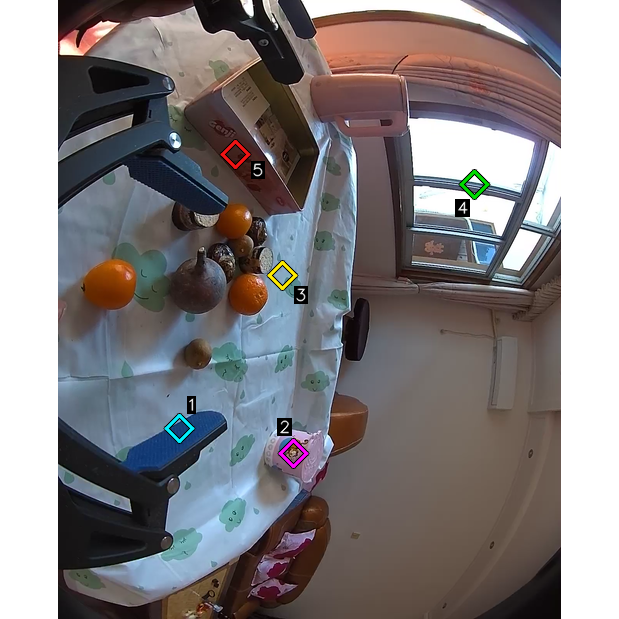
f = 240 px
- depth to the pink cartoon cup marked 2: 35.4 centimetres
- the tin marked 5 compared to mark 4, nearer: The tin marked 5
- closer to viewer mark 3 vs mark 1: Mark 1
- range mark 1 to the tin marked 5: 24.8 centimetres
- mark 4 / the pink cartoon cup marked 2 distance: 177.4 centimetres
